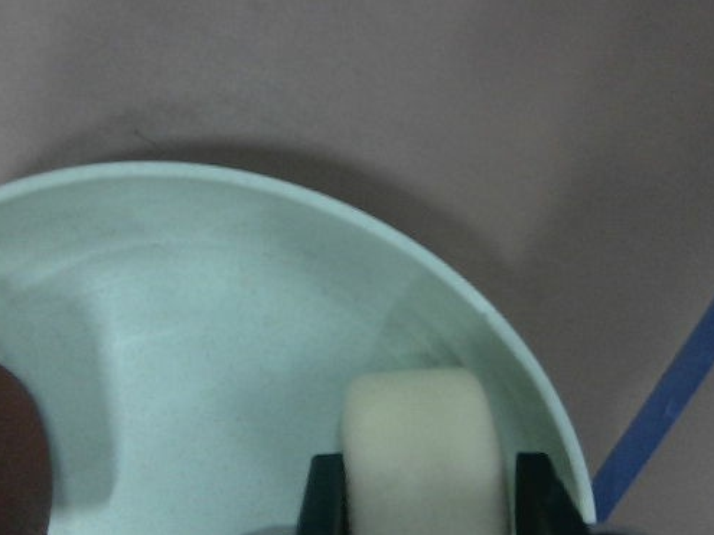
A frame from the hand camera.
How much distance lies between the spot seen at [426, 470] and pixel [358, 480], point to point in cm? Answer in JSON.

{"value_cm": 1.5}

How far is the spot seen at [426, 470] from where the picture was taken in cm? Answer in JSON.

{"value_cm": 14.4}

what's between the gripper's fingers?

a pale, cream-coloured object with rounded corners is between them.

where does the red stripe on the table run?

the stripe is blue, not red, and it's over on the right

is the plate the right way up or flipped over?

right way up

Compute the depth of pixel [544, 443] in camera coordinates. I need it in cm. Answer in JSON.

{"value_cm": 15.7}

